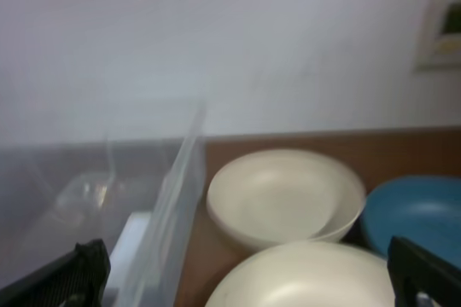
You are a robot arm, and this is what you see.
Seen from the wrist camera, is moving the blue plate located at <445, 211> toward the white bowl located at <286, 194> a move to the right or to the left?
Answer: left
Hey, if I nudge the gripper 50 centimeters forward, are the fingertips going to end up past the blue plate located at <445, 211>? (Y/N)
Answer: Y
